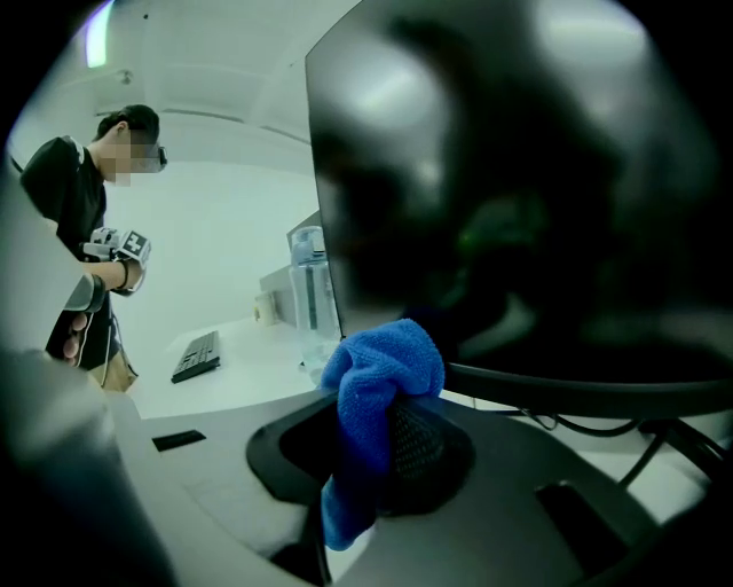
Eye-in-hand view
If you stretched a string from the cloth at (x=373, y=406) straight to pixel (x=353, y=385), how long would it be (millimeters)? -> 15
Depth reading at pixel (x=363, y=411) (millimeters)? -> 77
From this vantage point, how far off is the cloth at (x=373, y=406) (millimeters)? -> 78
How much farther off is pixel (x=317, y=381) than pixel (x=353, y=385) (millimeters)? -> 188
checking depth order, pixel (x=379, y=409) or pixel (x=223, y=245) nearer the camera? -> pixel (x=379, y=409)
